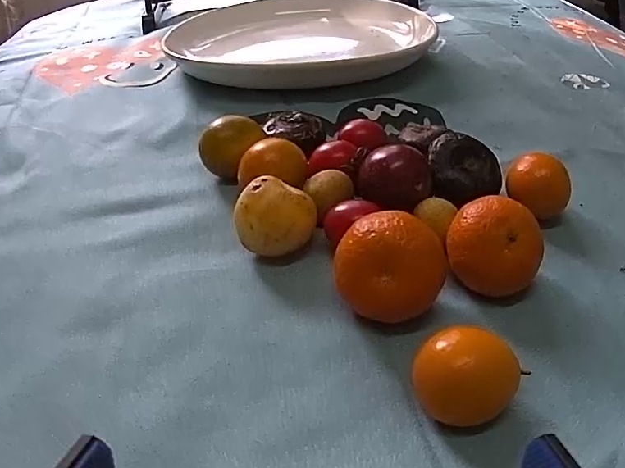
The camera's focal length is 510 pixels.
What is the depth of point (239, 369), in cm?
19.8
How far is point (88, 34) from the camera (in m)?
0.551
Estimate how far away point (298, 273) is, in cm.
23.6
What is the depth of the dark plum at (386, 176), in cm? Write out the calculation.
Real size ≈ 3.9 cm
Endpoints: (356, 176), (431, 176)
Size in the image = 431 - 356 = 75 px
Depth = focal length · real size / size in the image = 510 · 3.9 / 75 = 26.5 cm
